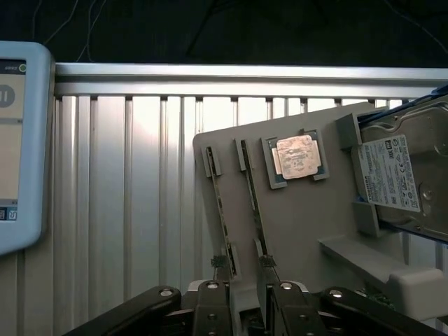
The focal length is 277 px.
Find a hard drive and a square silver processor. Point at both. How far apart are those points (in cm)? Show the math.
Hard drive: pixel (406, 175), depth: about 21.7 cm
Square silver processor: pixel (297, 156), depth: about 29.2 cm
Gap across the image: about 7.0 cm
Depth gap = 29.2 - 21.7 = 7.5 cm
Distance = sqrt(gap across the image^2 + depth gap^2) = sqrt(7.0^2 + 7.5^2) = 10.3 cm
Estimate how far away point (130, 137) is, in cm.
31.2
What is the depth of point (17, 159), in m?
0.274
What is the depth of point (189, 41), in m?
1.124
